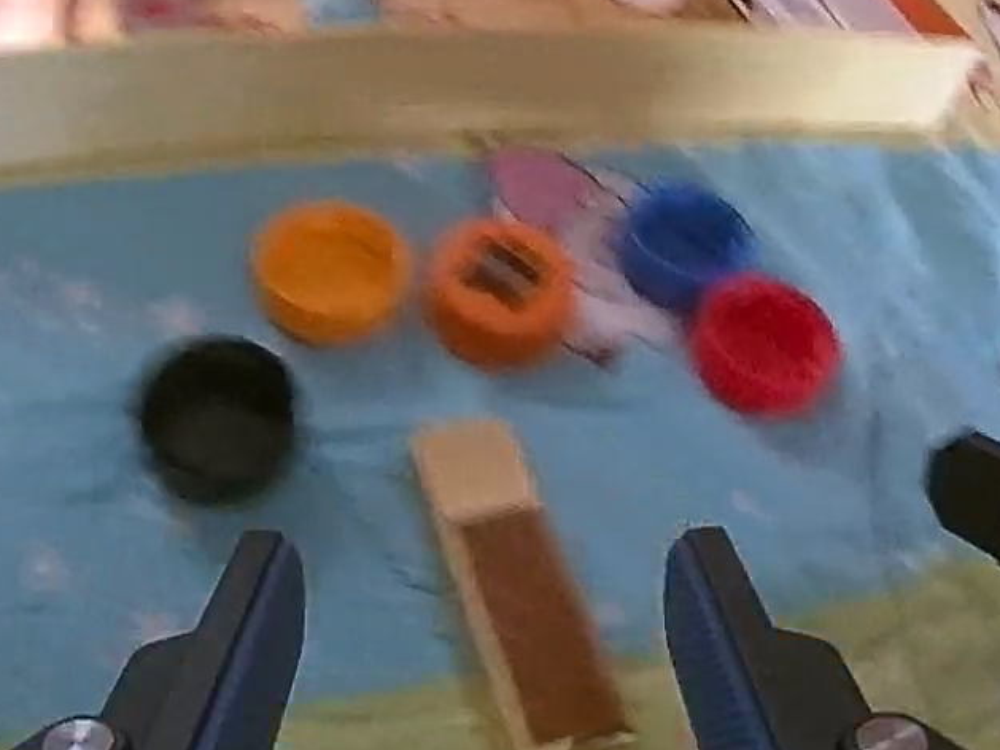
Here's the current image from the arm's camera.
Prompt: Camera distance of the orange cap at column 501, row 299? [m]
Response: 0.192 m.

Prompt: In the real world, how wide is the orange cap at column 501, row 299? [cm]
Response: Roughly 2.9 cm.

